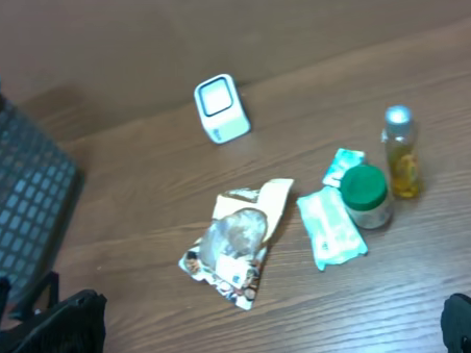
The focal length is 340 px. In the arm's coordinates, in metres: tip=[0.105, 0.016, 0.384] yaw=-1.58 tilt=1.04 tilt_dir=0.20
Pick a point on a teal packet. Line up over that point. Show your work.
Teal packet: at (339, 245)
Spot straight below the gripper: below the image
Gap right in the image ≈ -0.045 m
Gap up in the image ≈ 0.180 m
Image right, in the arm's axes = (cos(yaw), sin(yaw)) = (cos(-1.58), sin(-1.58)) = (-0.009, -1.000)
Image up, in the arm's axes = (-sin(yaw), cos(yaw)) = (1.000, -0.009)
Move = gap right * image right + gap up * image up = -0.045 * (-0.009, -1.000) + 0.180 * (1.000, -0.009) = (0.180, 0.043) m
Goal = tip + move = (0.105, 0.016) + (0.180, 0.043) = (0.285, 0.059) m
Length of the move = sqrt(0.180^2 + 0.043^2) = 0.185 m
Lined up already (within 0.02 m)? 0.185 >= 0.02, so no
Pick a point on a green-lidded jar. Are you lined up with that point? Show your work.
Green-lidded jar: at (364, 187)
Spot straight below the gripper: below the image
Gap right in the image ≈ 0.008 m
Gap up in the image ≈ 0.232 m
Image right, in the arm's axes = (cos(yaw), sin(yaw)) = (cos(-1.58), sin(-1.58)) = (-0.009, -1.000)
Image up, in the arm's axes = (-sin(yaw), cos(yaw)) = (1.000, -0.009)
Move = gap right * image right + gap up * image up = 0.008 * (-0.009, -1.000) + 0.232 * (1.000, -0.009) = (0.232, -0.010) m
Goal = tip + move = (0.105, 0.016) + (0.232, -0.010) = (0.337, 0.006) m
Length of the move = sqrt(0.232^2 + (-0.010)^2) = 0.232 m
Lined up (within 0.02 m)? 0.232 >= 0.02, so no
